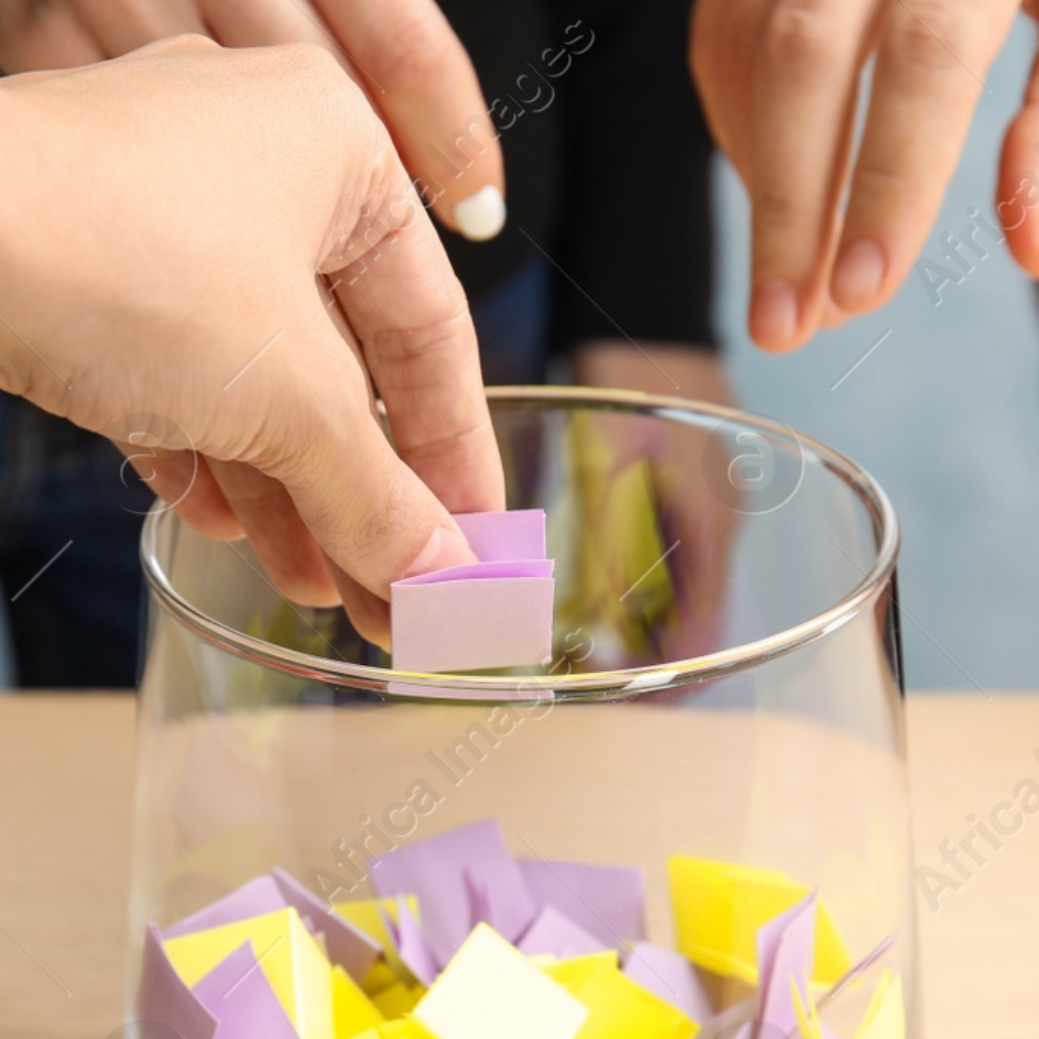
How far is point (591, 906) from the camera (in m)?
0.49
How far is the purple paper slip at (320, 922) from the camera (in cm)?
47.1
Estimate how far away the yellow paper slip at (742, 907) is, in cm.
46.3
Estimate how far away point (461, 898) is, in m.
0.49
